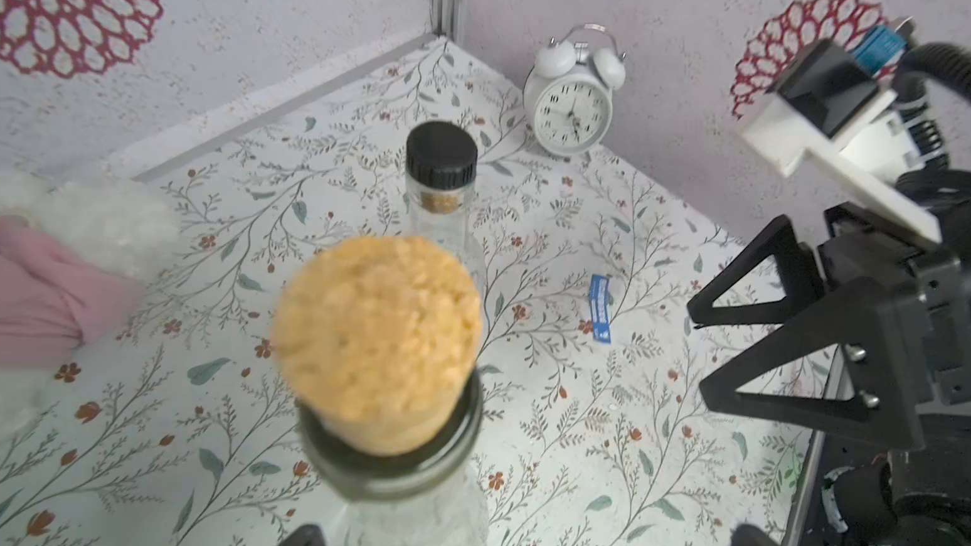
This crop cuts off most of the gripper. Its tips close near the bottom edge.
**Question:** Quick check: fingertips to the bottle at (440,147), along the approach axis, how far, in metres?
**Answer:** 0.115 metres in the pointing direction.

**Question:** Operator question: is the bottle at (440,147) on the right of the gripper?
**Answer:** no

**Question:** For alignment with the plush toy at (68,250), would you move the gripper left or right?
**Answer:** Left for the plush toy at (68,250).

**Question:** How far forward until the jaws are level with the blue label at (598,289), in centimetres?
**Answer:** Estimated 36.6 centimetres.

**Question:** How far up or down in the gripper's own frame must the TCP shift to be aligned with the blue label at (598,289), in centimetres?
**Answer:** Go 10.8 centimetres down.

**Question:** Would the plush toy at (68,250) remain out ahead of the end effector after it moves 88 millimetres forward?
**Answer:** yes

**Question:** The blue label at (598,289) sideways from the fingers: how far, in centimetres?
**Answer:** Best guess: 7.1 centimetres to the right.

